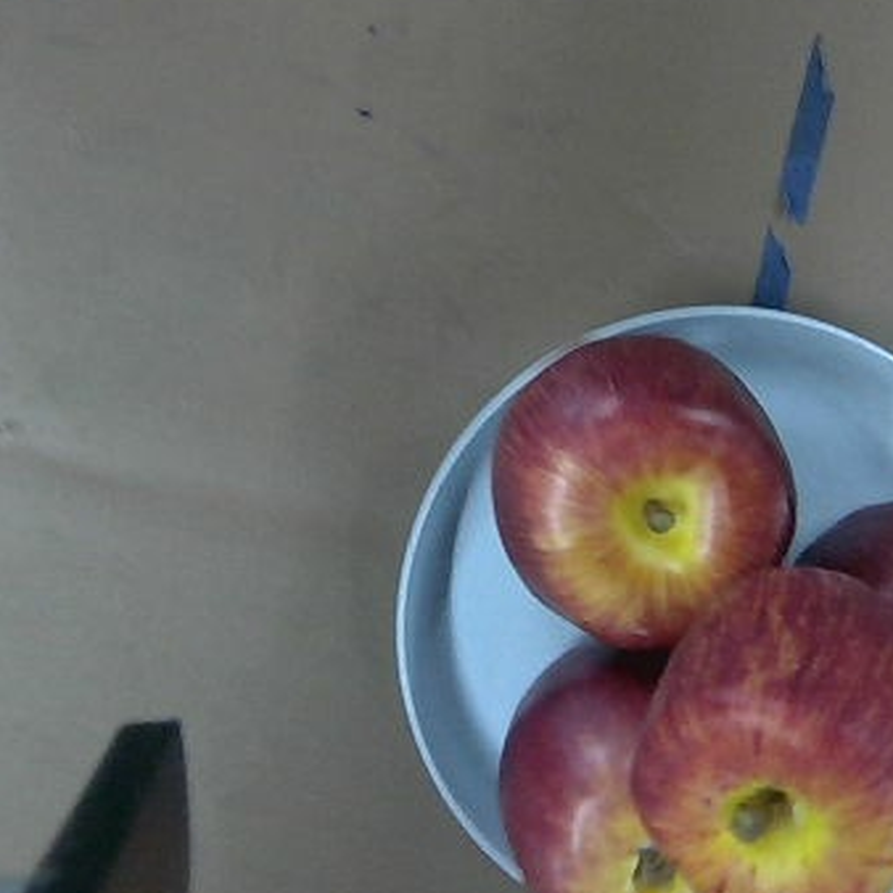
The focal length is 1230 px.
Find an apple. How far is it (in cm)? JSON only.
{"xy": [643, 471], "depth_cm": 28.8}
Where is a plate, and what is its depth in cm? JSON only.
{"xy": [870, 431], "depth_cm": 35.4}
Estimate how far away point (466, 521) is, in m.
0.356
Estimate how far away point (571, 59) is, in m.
0.354
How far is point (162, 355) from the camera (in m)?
0.360
